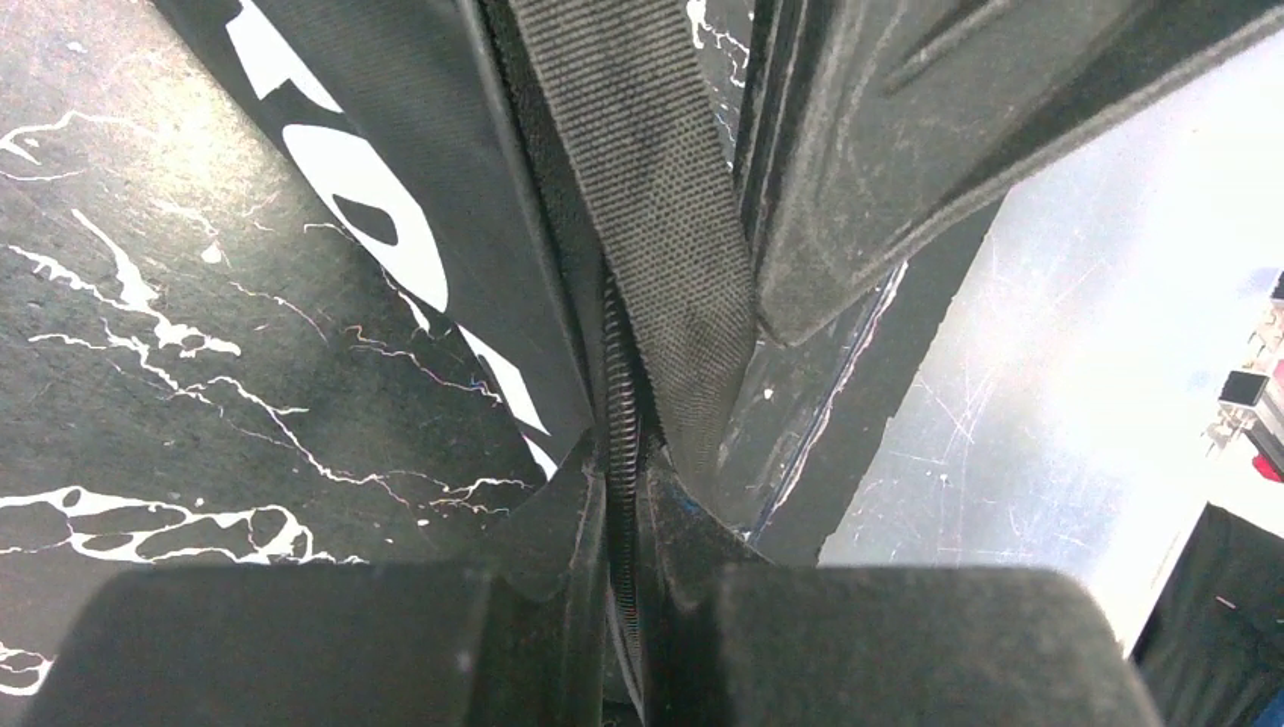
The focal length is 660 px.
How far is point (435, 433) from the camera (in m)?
0.28
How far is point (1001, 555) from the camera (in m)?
0.49
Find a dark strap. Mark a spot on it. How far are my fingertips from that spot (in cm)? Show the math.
Where the fingertips would meet: pixel (620, 448), depth ~ 14.9 cm
Dark strap: pixel (607, 46), depth ~ 7.6 cm
Forward = object depth - fingertip depth = 7.6 - 14.9 = -7.3 cm
Right of the fingertips ~ 0.0 cm
Down from the fingertips ~ -5.5 cm
Distance = sqrt(forward**2 + right**2 + down**2) = sqrt((-7.3)**2 + 0.0**2 + (-5.5)**2) = 9.1 cm
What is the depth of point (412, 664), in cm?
3.0
